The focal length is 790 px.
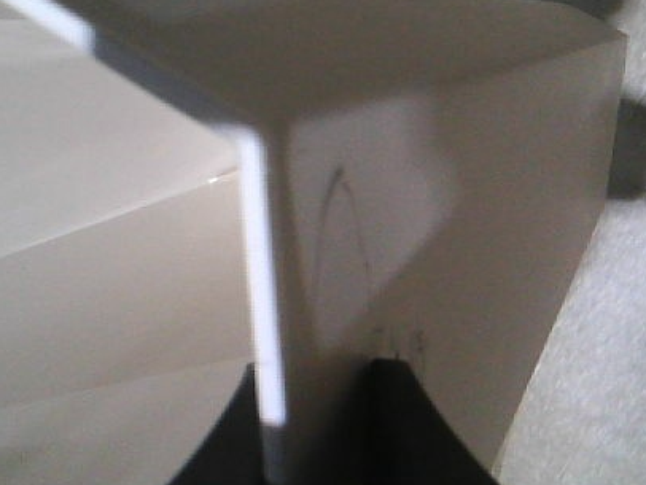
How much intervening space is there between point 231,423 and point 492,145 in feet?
0.223

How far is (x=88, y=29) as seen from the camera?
78mm

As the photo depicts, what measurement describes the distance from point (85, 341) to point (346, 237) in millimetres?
293

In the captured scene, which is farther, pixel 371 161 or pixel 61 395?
pixel 61 395

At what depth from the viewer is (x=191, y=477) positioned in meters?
0.085

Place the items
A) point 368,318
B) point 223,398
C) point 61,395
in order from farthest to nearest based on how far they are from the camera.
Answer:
point 223,398 > point 61,395 > point 368,318

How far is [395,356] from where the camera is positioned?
4.74 inches

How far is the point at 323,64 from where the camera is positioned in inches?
3.76

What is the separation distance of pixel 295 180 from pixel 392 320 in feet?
0.135

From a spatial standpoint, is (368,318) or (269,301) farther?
(368,318)

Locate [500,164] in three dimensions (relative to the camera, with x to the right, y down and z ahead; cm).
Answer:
(3.2, -1.4, 14.2)

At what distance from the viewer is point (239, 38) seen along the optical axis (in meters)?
0.094

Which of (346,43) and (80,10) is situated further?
(346,43)

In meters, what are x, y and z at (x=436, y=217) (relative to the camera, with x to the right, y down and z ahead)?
(0.017, -0.004, 0.119)

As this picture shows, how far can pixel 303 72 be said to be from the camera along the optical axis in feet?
0.297

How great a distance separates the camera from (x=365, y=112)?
0.089 metres

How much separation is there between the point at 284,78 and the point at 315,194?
0.014 metres

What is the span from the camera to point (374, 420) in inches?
3.99

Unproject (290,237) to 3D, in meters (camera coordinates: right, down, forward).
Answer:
(-0.003, 0.000, 0.081)

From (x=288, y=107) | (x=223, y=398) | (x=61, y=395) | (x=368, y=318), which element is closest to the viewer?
(x=288, y=107)

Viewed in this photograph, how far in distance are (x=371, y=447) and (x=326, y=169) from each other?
0.132ft

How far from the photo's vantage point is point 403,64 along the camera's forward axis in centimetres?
10.6

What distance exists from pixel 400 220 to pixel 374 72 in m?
0.020
